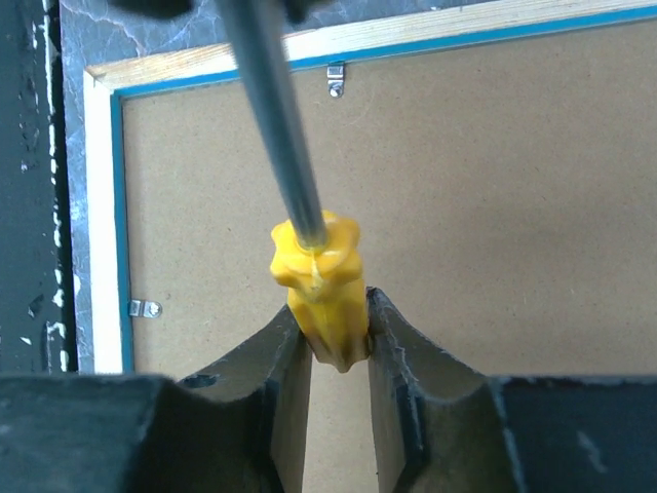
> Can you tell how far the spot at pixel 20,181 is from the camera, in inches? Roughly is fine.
10 in
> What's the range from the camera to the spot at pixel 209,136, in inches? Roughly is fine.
9 in
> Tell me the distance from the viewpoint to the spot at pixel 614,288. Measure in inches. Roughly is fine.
8 in
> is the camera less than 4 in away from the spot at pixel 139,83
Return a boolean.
False
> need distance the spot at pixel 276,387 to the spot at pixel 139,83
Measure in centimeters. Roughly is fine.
21 cm
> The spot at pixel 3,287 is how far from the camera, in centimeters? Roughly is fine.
25 cm
